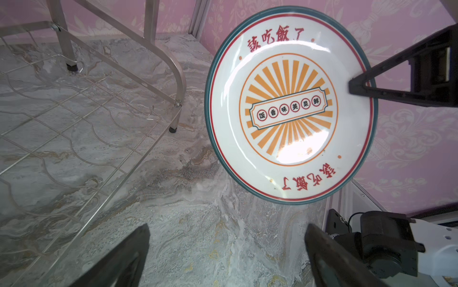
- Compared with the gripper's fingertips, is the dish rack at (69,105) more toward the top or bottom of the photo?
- Top
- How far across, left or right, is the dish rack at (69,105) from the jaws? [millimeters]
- Left 286 mm
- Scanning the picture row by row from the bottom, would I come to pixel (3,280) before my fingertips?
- Yes
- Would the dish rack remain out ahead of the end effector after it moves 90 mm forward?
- Yes
